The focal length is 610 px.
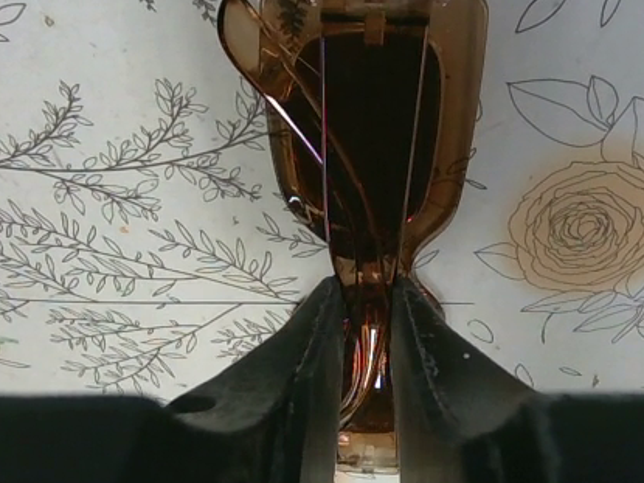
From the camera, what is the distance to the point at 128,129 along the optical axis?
14.3cm

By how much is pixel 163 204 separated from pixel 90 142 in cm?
2.2

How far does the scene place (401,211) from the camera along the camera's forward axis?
14.0 cm

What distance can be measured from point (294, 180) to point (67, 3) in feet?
0.20

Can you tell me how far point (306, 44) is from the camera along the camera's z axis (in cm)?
12.2

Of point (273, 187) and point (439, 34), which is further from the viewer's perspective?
point (273, 187)

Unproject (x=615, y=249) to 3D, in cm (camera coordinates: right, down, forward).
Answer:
(7.5, 0.2, 14.9)

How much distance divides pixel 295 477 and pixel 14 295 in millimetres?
147

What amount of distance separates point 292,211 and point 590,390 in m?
0.11

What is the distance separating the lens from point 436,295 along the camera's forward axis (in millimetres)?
165

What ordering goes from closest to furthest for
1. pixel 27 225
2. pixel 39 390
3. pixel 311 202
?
pixel 311 202, pixel 27 225, pixel 39 390

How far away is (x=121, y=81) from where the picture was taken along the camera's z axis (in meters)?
0.14

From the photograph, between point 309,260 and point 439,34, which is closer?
point 439,34

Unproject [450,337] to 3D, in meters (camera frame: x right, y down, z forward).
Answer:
(0.022, 0.016, 0.101)

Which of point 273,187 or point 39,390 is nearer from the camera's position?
point 273,187

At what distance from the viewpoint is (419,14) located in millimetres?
116

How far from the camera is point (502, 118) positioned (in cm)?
13.0

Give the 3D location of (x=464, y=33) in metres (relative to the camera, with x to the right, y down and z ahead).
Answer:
(0.029, -0.042, 0.118)

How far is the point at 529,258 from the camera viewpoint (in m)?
0.15

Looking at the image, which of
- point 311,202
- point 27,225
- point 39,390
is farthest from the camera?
point 39,390

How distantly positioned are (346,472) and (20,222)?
13.7 centimetres

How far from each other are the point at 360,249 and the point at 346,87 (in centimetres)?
4.0

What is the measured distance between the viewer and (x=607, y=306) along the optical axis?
0.527 feet
